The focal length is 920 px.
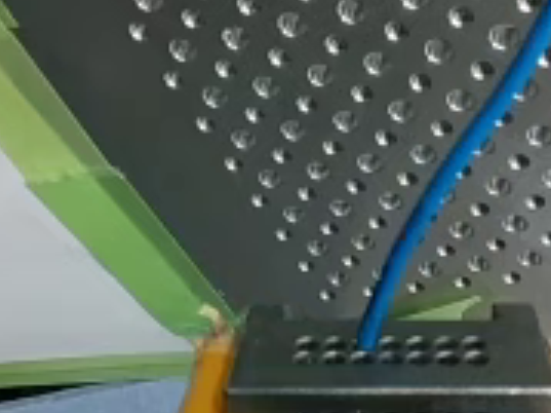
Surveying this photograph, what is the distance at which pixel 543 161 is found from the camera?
0.30 meters

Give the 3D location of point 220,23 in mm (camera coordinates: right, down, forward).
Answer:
(-17, -56, 290)

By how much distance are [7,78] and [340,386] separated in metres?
0.25

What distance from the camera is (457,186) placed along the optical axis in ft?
1.05

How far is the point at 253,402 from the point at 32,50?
23.1cm

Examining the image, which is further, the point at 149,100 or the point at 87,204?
the point at 87,204

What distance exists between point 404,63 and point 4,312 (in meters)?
0.28

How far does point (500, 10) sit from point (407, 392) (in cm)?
17.1

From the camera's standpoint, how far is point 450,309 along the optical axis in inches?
14.66

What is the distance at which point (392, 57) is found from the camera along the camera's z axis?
11.10 inches

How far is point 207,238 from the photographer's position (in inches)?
14.96

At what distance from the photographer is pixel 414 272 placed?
1.192ft

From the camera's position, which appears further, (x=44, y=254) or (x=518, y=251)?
(x=44, y=254)

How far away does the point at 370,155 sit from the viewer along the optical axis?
12.55 inches

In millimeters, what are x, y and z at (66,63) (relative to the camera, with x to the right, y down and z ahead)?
(-69, -48, 322)

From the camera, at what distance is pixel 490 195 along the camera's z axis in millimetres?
318

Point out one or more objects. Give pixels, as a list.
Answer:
- blue cable (484,115)

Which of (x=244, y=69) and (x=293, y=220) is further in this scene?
(x=293, y=220)
